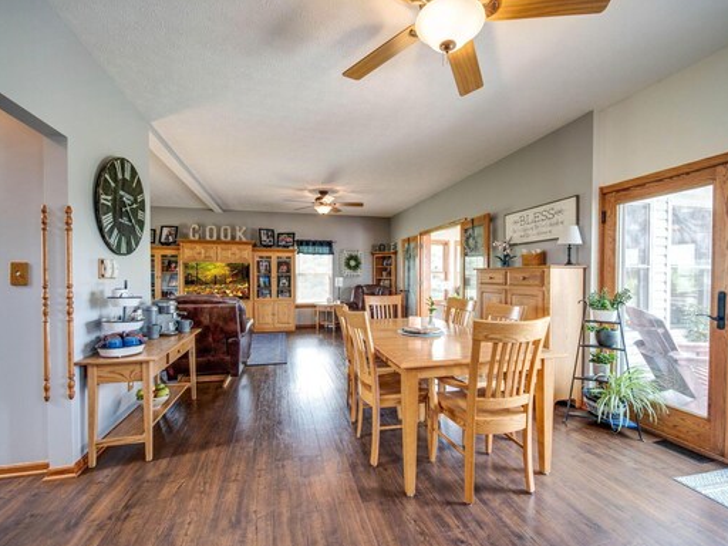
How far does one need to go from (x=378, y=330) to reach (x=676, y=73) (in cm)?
290

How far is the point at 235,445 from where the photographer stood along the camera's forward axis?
237cm

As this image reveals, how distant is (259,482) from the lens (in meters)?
1.94

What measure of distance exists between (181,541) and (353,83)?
117 inches

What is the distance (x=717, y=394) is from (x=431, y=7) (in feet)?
9.66

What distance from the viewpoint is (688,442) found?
2386mm

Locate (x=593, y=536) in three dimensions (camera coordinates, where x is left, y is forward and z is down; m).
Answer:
(-1.06, 1.55, 1.23)

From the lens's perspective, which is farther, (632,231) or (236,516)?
(632,231)

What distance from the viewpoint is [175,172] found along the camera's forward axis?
14.1 ft

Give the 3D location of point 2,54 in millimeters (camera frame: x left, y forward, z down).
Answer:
(1667, 1543, -1001)

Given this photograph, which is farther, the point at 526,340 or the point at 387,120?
the point at 387,120

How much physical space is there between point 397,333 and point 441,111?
200 cm

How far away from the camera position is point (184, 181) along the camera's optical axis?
4741mm

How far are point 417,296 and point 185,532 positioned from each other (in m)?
5.59

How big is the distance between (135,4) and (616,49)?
287 centimetres

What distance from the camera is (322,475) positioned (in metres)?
2.01

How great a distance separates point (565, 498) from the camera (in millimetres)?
1823

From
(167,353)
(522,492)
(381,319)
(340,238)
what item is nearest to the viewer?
(522,492)

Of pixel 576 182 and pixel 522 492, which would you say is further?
pixel 576 182

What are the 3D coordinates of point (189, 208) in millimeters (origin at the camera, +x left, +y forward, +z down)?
(3860, 7397, -1415)

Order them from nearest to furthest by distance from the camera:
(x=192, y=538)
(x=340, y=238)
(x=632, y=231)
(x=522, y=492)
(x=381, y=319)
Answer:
(x=192, y=538), (x=522, y=492), (x=632, y=231), (x=381, y=319), (x=340, y=238)

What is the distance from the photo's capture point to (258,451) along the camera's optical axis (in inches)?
90.2

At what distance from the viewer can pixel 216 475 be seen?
2003 mm
